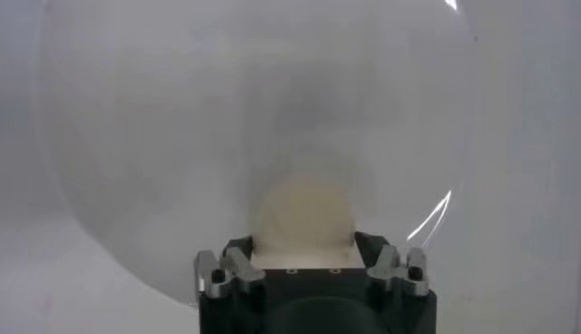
1. Point to a plate. Answer "not visible" if you can't see it.
<136, 136>
2. What is the direct line distance between the surface at <162, 93> and the surface at <227, 191>? (in m)
My estimate is 0.084 m.
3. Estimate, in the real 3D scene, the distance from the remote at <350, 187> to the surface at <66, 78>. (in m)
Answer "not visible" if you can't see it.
not visible
